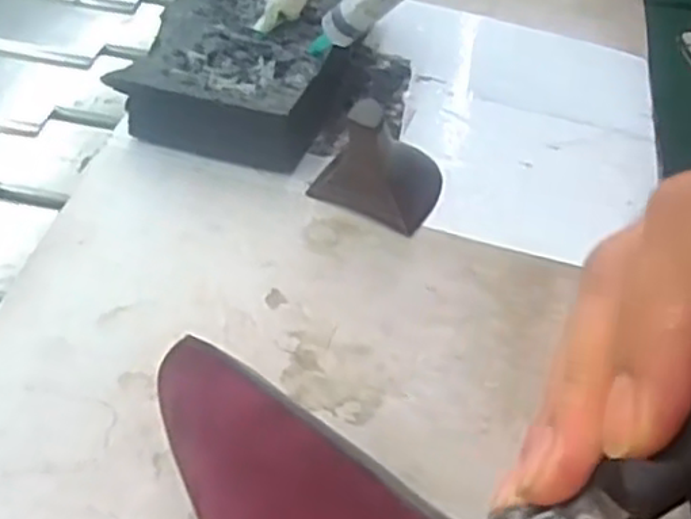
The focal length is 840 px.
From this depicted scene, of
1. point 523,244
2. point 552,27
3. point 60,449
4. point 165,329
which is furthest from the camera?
point 552,27

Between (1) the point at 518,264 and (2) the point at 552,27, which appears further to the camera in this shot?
(2) the point at 552,27

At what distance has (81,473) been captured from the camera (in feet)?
0.920

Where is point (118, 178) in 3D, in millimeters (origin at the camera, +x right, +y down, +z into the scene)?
(-97, -36, 372)

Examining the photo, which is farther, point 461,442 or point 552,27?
point 552,27

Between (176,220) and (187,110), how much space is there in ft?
0.158

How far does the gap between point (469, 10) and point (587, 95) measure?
0.092 m

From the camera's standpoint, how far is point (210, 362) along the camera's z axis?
24.0cm

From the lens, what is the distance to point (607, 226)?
36.6 cm

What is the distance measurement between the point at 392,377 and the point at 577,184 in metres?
0.140

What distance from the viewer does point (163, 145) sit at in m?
0.382

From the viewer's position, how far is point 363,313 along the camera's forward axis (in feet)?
1.064

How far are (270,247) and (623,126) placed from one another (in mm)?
192

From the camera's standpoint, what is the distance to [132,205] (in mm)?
359

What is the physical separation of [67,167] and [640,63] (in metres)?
0.313

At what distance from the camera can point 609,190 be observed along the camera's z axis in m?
0.379

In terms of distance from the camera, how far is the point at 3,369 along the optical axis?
30.7cm

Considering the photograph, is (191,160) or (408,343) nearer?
(408,343)

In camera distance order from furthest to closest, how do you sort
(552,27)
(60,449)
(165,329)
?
(552,27) > (165,329) > (60,449)

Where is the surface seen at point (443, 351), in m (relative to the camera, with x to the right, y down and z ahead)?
(0.037, 0.034, 0.314)

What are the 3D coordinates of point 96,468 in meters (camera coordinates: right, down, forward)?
(-0.077, 0.065, 0.282)

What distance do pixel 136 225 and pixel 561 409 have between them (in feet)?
0.719

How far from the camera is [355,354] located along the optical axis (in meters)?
0.313
